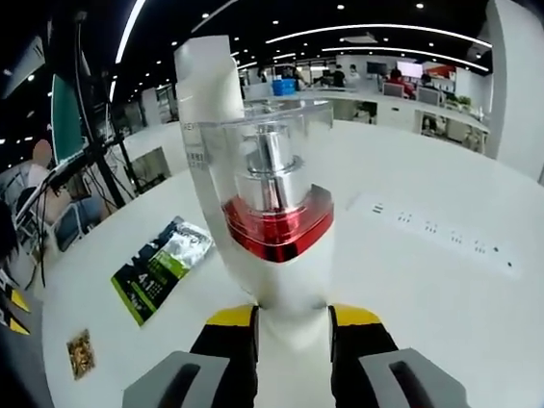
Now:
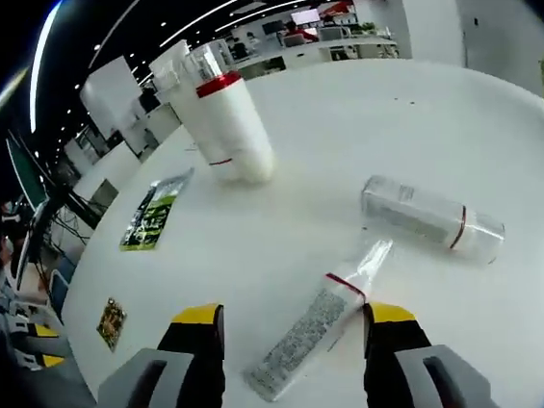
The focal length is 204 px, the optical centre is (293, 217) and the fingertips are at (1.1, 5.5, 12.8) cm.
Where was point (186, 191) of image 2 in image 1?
[200, 271]
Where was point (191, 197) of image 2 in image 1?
[200, 286]
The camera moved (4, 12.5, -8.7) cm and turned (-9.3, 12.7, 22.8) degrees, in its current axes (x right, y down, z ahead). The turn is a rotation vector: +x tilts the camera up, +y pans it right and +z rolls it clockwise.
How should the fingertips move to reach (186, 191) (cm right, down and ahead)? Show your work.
Match in image 1: (200, 271)
Lens distortion: too large to triangulate
Depth ~ 29.8 cm
Right of the camera ~ -17.4 cm
Down from the camera ~ -4.1 cm
Offset = (right, down, depth) - fingertips = (-17.4, -4.1, 29.8) - (1.1, 5.5, 12.8) = (-18.5, -9.6, 17.0) cm
Between the fingers? no
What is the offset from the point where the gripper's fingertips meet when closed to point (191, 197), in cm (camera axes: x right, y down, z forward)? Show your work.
Match in image 1: (200, 286)
Lens distortion: too large to triangulate
Depth ~ 28.2 cm
Right of the camera ~ -15.5 cm
Down from the camera ~ -3.0 cm
Offset = (right, down, depth) - fingertips = (-15.5, -3.0, 28.2) - (1.1, 5.5, 12.8) = (-16.6, -8.5, 15.4) cm
Between the fingers? no
